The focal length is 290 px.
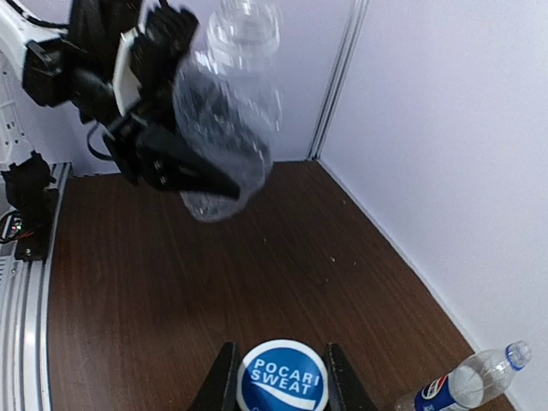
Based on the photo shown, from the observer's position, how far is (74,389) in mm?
260

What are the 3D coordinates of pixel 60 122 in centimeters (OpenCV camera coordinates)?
(-50.9, -19.0, 52.8)

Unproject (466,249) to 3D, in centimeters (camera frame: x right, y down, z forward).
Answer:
(38.0, 9.2, 49.8)

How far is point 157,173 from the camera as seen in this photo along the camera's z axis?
0.638 ft

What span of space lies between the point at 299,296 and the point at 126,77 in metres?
0.421

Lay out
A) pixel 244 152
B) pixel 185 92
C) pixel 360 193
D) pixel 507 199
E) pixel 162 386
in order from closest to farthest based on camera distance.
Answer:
pixel 185 92 < pixel 244 152 < pixel 162 386 < pixel 507 199 < pixel 360 193

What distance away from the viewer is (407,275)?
57.0cm

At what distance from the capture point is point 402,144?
62.2 cm

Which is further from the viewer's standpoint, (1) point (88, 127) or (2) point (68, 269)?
(1) point (88, 127)

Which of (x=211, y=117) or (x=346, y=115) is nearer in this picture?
(x=211, y=117)

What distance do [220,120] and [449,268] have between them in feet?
1.883

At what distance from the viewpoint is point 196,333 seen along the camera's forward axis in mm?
383

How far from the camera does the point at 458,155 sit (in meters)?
0.498

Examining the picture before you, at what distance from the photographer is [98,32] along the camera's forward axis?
0.176 meters

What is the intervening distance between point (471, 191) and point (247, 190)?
0.481 metres

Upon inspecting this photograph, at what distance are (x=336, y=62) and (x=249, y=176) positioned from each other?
0.688 metres

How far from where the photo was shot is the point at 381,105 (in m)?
0.664

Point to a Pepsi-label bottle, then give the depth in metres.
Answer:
[467,384], 0.228 metres
